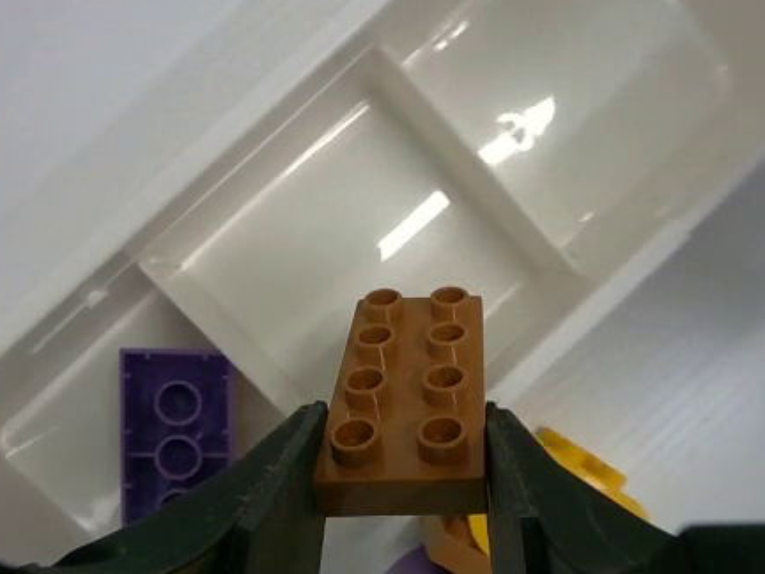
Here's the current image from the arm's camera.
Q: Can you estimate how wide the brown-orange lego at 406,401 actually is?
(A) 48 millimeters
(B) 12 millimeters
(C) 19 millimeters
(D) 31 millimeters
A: D
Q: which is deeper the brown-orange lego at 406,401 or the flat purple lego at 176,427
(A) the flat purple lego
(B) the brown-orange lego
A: A
